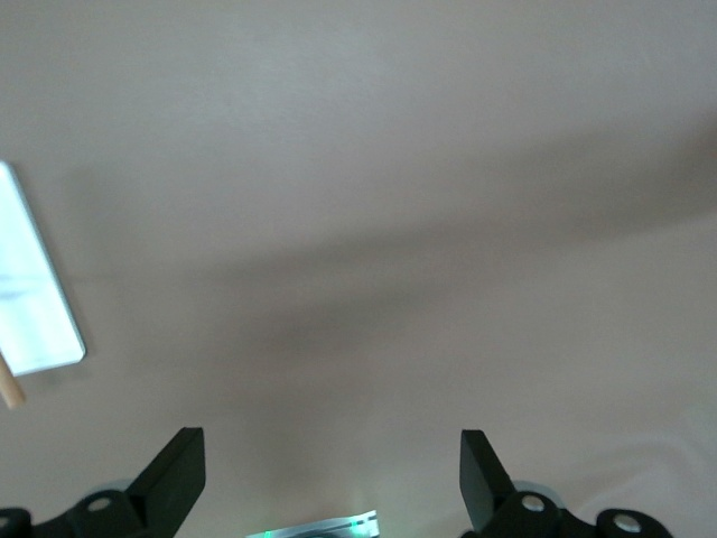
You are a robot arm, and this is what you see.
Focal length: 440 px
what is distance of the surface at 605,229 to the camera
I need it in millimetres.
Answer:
Somewhere near 572 mm.
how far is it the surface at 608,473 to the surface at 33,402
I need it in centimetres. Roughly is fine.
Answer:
Close to 84 cm.
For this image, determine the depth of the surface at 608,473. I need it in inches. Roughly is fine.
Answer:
It's roughly 27 in from the lens.
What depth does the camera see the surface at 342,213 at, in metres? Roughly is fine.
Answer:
About 0.53 m.
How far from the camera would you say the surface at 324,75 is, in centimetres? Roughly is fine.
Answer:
Depth: 48 cm.
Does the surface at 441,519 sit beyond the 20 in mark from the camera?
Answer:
Yes
